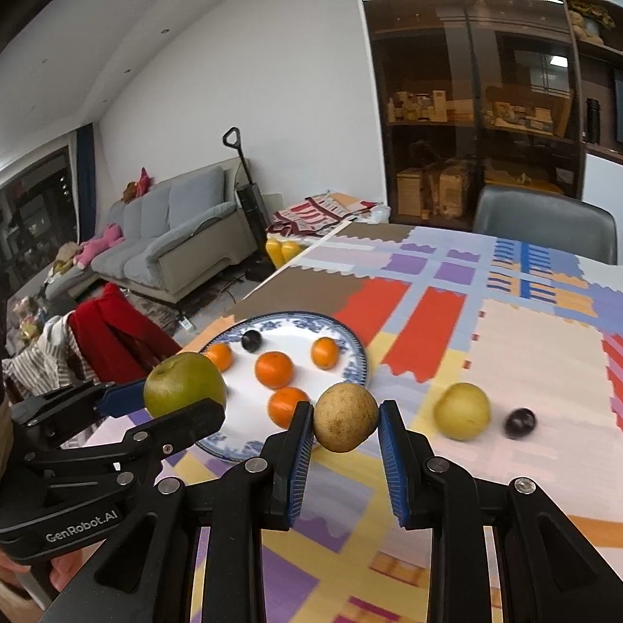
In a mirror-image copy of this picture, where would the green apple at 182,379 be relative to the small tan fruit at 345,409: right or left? right
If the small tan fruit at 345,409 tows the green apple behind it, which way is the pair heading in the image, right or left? right
